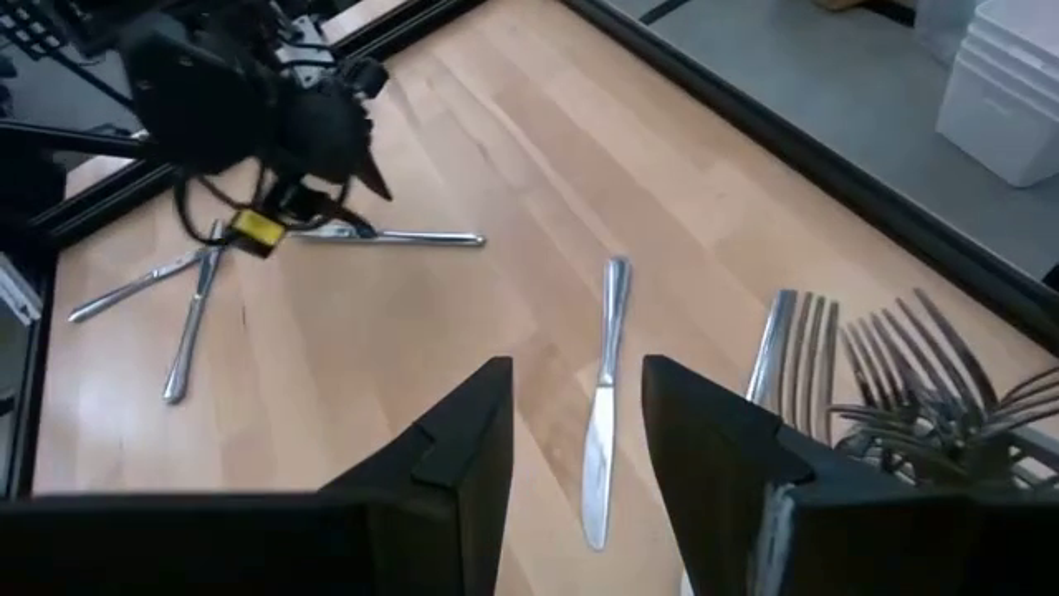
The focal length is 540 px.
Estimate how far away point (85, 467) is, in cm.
48.0
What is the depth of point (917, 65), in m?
1.515
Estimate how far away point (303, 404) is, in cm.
44.8
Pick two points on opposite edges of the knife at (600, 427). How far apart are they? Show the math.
True size ≈ 21.2 cm
Edge pixels: (590, 546), (616, 258)
Size in the image = sqrt((616 - 590)^2 + (546 - 258)^2) = 289 px
